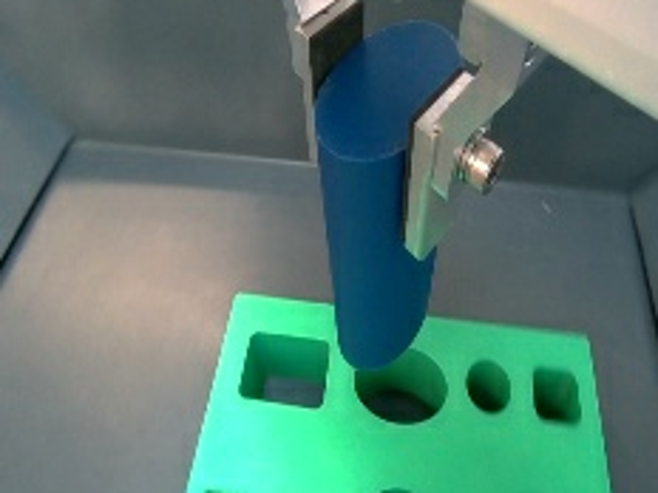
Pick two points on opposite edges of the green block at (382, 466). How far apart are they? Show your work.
Real size ≈ 23.3 cm
Endpoints: (194, 466), (605, 466)
Size in pixels = 605 - 194 = 411 px
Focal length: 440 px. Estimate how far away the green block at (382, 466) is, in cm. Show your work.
Depth = focal length × real size / size in pixels = 440 × 23.3 / 411 = 24.9 cm
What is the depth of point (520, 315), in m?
0.347
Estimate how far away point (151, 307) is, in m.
0.359
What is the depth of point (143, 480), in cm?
29.9
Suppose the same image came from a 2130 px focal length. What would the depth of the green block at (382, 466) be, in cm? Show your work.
Depth = focal length × real size / size in pixels = 2130 × 23.3 / 411 = 120.8 cm
